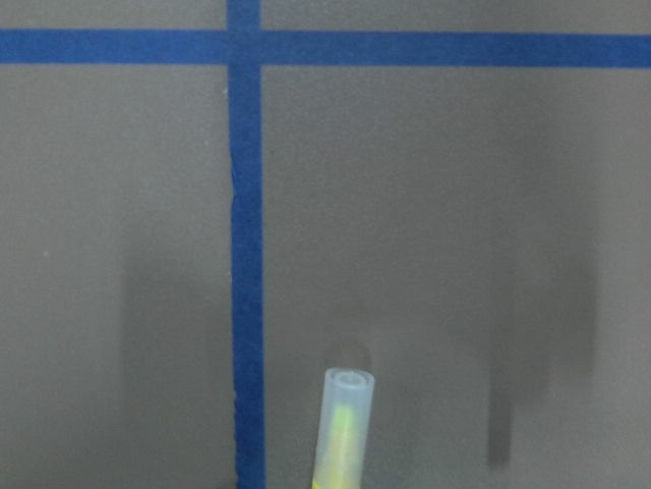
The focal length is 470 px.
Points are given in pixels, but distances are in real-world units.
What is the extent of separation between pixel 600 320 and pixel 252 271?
117 millimetres

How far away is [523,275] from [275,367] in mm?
88

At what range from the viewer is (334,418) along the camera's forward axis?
152 mm

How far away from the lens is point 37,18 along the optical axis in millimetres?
141

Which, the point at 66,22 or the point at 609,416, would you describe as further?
the point at 609,416

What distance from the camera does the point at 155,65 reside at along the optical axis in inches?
5.65

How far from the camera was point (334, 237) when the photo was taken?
0.151 m

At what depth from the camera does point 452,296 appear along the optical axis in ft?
0.508

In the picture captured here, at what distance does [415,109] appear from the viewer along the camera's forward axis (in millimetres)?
147

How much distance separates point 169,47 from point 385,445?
14.7 centimetres

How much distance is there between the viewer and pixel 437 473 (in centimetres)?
16.3

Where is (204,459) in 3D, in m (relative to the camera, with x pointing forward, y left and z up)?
(0.160, 0.041, -0.074)

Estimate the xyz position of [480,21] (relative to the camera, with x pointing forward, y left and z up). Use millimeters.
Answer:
(144, -48, 68)

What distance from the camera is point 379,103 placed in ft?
0.480

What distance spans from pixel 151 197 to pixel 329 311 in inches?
2.66

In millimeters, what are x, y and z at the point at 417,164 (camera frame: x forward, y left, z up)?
(149, -29, 25)

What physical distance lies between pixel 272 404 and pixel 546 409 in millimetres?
94

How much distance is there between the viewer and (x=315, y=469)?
155 mm

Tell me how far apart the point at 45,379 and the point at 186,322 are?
0.051 metres
